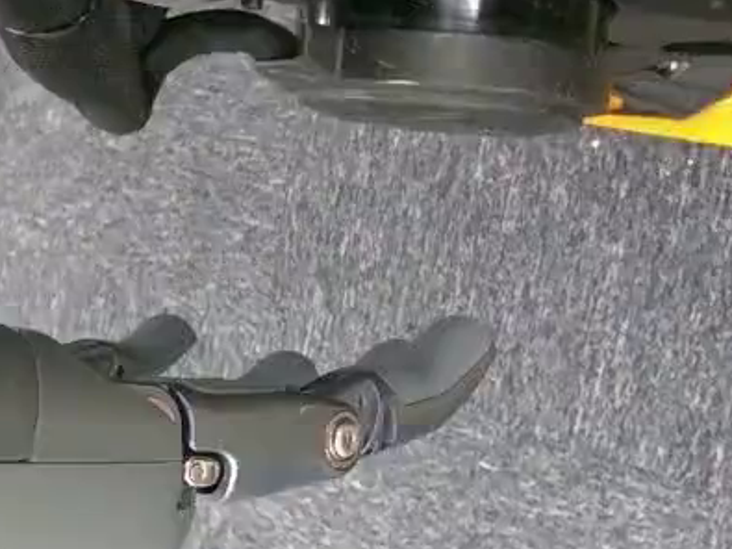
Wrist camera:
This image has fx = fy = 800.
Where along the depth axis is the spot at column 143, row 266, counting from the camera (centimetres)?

100.6 centimetres

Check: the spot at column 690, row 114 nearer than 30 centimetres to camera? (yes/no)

No

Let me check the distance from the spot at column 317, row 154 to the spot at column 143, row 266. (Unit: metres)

0.288 metres

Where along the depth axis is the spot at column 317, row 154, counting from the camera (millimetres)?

884 millimetres

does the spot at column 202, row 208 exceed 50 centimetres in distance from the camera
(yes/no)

Yes

